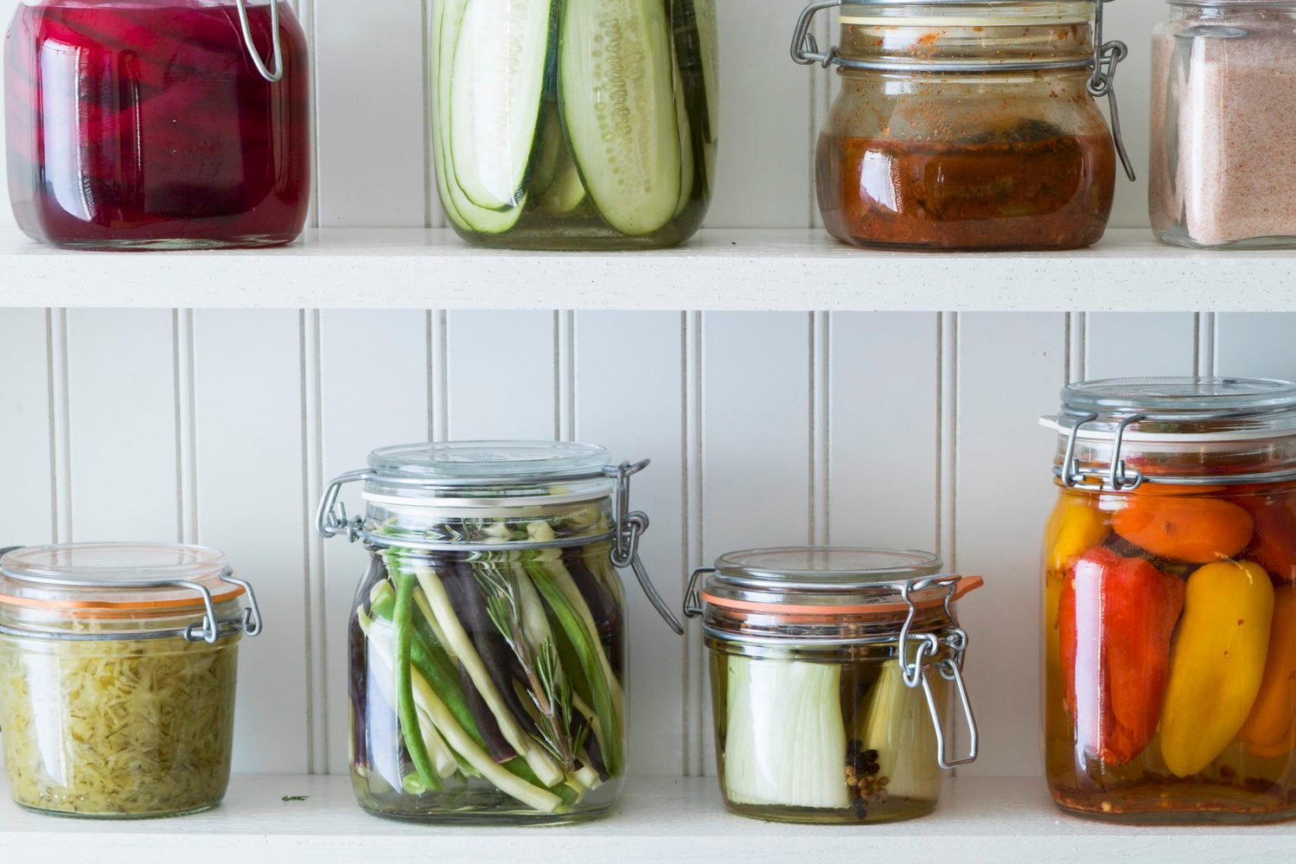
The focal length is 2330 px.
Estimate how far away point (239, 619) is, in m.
0.971
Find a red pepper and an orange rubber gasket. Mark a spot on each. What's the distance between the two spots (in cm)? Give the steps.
Red pepper: at (1117, 650), depth: about 91.8 cm
Orange rubber gasket: at (841, 610), depth: about 92.9 cm
Offset across the image: about 10.9 cm
Depth offset = 92.9 - 91.8 = 1.1 cm
Distance = sqrt(offset across the image^2 + depth offset^2) = sqrt(10.9^2 + 1.1^2) = 11.0 cm
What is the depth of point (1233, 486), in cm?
91.9
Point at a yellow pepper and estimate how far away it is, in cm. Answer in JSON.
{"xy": [1216, 662], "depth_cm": 91.0}
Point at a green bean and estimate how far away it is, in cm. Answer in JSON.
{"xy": [407, 680], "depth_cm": 93.1}
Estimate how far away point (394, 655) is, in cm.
93.5
